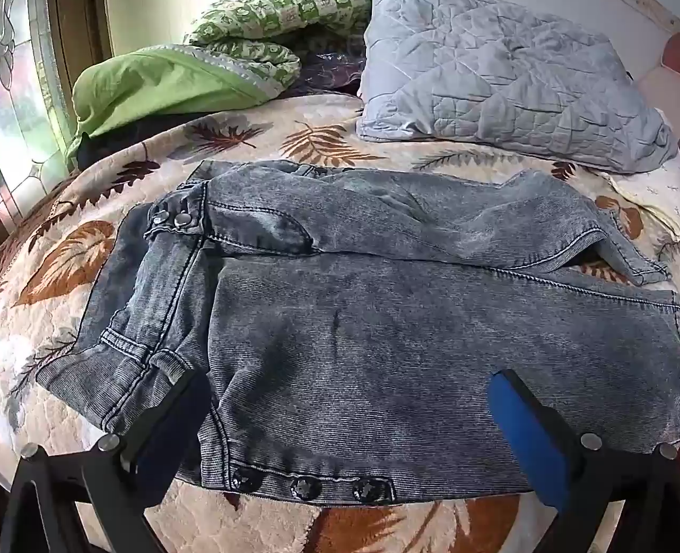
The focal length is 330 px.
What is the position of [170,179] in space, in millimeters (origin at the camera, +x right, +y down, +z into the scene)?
(-234, -133, 388)

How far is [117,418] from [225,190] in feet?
0.653

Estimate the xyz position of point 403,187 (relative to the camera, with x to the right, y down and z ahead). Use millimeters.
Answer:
(67, -94, 330)

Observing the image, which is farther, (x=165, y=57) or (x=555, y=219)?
(x=165, y=57)

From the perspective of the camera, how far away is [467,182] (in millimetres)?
376

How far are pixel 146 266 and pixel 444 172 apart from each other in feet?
1.230

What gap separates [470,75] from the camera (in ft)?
1.338

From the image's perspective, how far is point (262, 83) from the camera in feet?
1.569

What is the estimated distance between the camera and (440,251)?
254 millimetres

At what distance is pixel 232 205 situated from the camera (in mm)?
261

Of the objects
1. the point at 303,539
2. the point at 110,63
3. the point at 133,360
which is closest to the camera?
the point at 303,539

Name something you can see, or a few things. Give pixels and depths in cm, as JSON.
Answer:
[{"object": "green blanket", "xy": [222, 56], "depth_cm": 42.9}, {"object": "leaf-print bedspread", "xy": [375, 550], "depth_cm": 13.2}, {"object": "grey quilted pillow", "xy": [497, 77], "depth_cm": 39.9}]

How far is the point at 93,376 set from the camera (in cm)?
16.3

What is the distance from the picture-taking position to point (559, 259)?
254 mm

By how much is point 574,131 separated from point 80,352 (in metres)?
0.691

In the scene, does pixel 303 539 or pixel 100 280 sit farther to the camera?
pixel 100 280

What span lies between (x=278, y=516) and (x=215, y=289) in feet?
0.508

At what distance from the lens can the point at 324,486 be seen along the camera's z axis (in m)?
0.142
